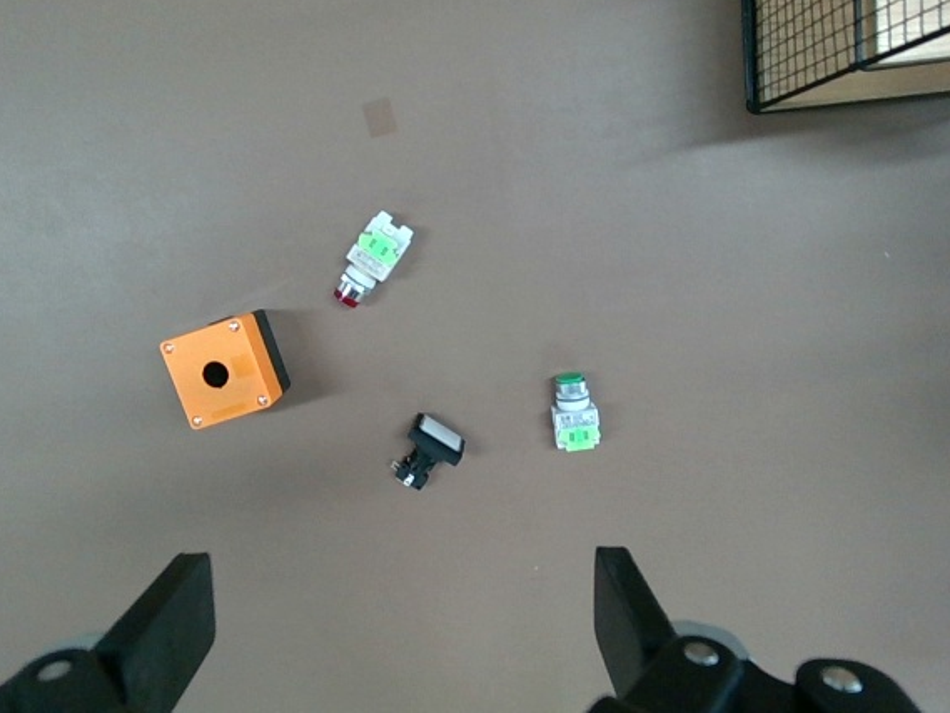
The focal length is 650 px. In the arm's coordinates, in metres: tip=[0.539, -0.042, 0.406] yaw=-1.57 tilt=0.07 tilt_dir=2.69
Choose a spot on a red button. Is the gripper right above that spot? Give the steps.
Red button: at (373, 257)
Going straight down, the gripper lands at: (452, 320)
Error right in the picture ≈ -0.064 m
Error up in the picture ≈ 0.057 m
Picture right, in the arm's axes = (cos(yaw), sin(yaw)) = (cos(-1.57), sin(-1.57)) = (0.001, -1.000)
Picture up, in the arm's axes = (-sin(yaw), cos(yaw)) = (1.000, 0.001)
Move = error right × picture right + error up × picture up = -0.064 × (0.001, -1.000) + 0.057 × (1.000, 0.001) = (0.057, 0.064) m
Target = tip + move = (0.539, -0.042) + (0.057, 0.064) = (0.596, 0.022) m
Length of the move = √(0.057² + 0.064²) = 0.086 m
Lined up (within 0.02 m)? 0.086 ≥ 0.02, so no
